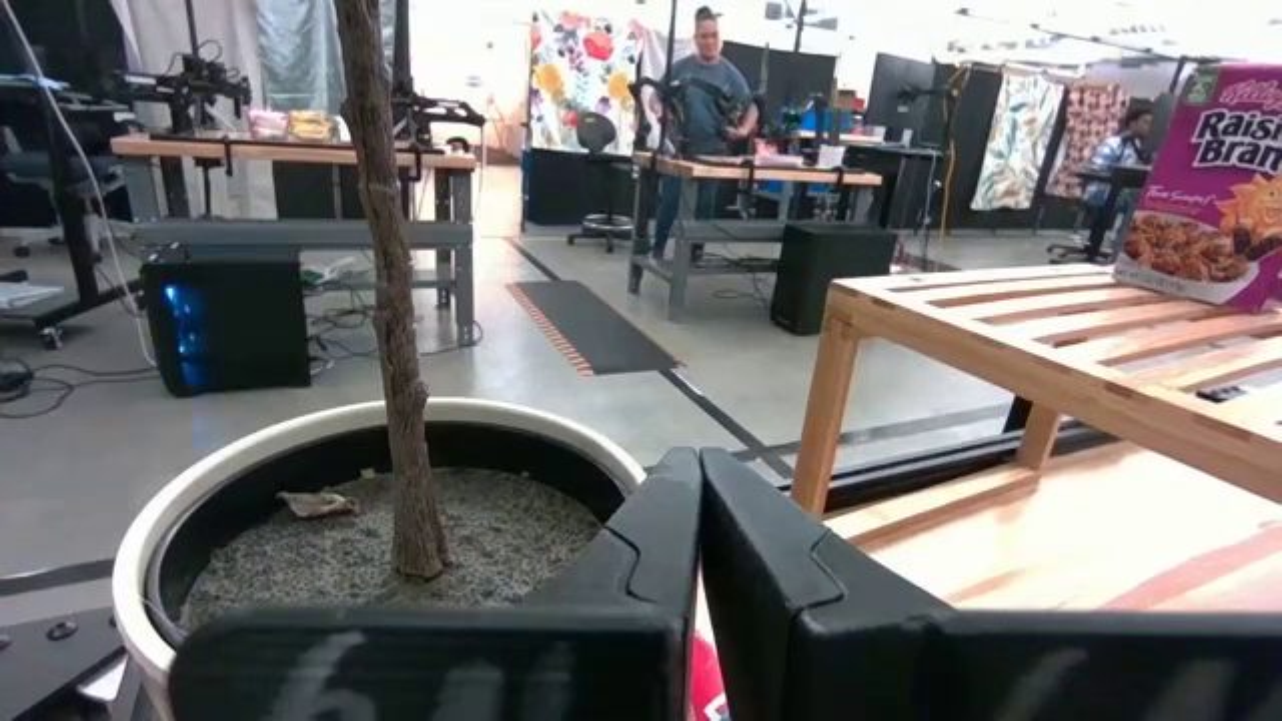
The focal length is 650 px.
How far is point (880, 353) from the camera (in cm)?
338.3
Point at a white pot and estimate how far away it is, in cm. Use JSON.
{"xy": [335, 421], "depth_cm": 30.1}
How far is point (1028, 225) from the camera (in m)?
5.844
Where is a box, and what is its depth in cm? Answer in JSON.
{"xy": [1204, 233], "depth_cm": 33.3}
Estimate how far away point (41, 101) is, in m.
2.378
